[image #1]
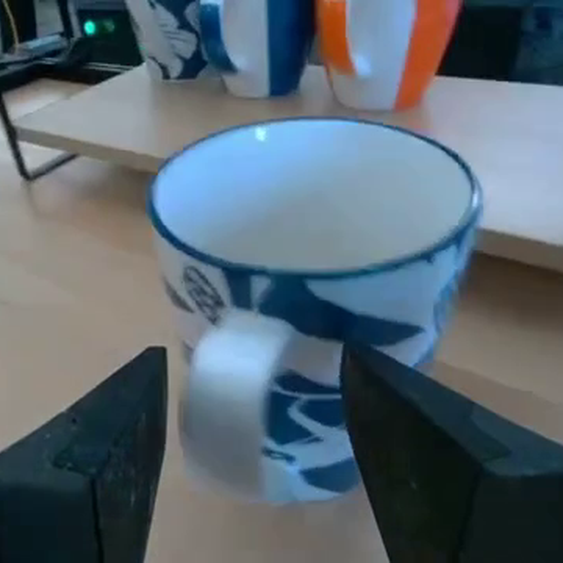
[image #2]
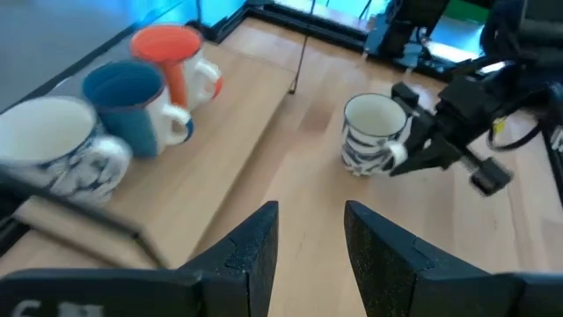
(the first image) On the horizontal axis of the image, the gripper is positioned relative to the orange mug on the left.
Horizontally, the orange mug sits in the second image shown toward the left.
